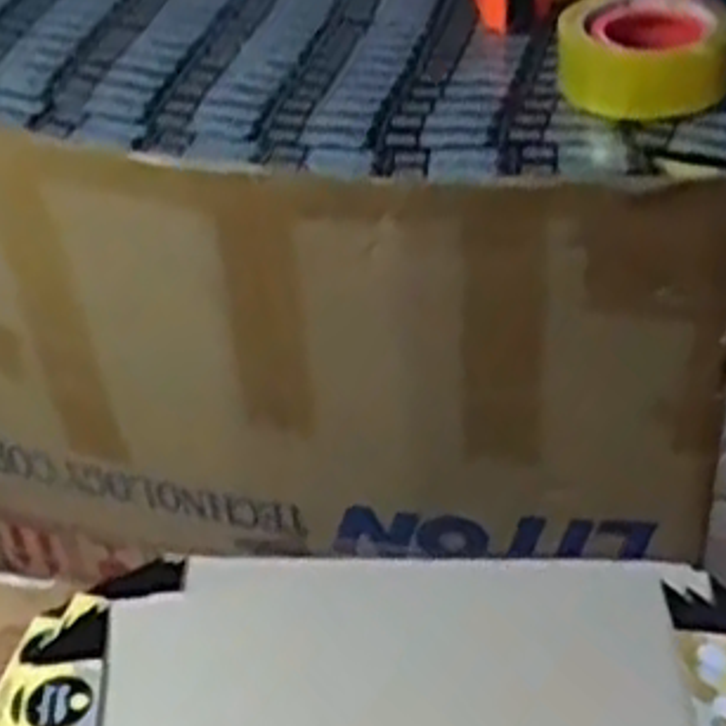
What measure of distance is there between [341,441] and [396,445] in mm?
39

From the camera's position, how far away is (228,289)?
89.3 centimetres

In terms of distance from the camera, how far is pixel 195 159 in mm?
836

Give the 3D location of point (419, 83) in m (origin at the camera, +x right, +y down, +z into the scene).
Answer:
(0.037, -0.181, 0.926)

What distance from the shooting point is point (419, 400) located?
951mm

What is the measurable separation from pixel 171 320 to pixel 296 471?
158mm

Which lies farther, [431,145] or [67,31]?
[67,31]

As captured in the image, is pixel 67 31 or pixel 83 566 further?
pixel 83 566

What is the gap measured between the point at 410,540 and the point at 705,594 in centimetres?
37.4

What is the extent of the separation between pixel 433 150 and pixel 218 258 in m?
0.149

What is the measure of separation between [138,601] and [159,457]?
1.254 ft

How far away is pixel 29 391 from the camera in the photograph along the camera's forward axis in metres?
1.046

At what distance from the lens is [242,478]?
104.2 cm

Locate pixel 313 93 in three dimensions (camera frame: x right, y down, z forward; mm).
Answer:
(-32, -175, 925)

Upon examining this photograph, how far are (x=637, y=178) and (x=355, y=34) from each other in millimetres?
266

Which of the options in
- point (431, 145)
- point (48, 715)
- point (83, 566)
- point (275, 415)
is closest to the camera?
point (48, 715)

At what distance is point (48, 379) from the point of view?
3.366 ft

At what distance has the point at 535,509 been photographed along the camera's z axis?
1008mm

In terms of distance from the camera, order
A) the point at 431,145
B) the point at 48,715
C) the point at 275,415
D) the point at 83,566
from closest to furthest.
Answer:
the point at 48,715
the point at 431,145
the point at 275,415
the point at 83,566

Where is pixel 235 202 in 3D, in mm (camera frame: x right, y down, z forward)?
(-74, -93, 824)

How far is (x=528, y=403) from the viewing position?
937 mm

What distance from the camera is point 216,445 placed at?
3.348ft

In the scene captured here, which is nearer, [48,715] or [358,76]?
[48,715]
